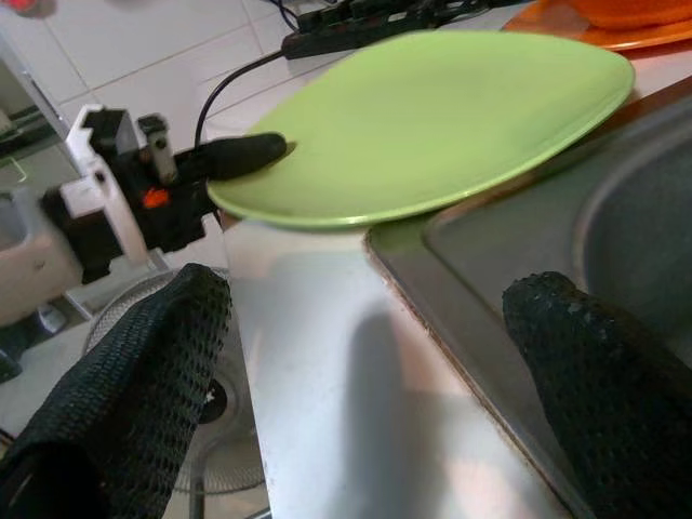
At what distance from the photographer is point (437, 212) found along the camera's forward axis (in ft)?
0.590

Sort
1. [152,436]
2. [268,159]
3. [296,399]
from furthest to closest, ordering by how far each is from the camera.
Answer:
[268,159] > [296,399] > [152,436]

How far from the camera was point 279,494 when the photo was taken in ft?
0.384

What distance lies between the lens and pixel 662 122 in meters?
0.192

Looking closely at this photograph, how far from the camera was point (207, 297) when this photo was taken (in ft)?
0.278

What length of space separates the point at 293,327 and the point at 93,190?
0.116 meters

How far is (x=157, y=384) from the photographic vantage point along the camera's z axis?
0.066m

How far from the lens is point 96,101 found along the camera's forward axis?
2.216 feet

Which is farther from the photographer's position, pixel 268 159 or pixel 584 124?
pixel 268 159

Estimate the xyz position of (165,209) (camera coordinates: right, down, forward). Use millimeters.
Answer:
(-92, -22, 220)

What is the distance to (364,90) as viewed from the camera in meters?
0.304

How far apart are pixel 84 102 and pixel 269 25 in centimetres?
31.6

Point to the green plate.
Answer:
(431, 119)

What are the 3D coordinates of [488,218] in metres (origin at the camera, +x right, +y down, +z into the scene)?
(0.056, -0.013, 0.170)

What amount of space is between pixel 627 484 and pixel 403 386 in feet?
0.227

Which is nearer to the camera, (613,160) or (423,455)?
(423,455)

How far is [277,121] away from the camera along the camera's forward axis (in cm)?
30.7
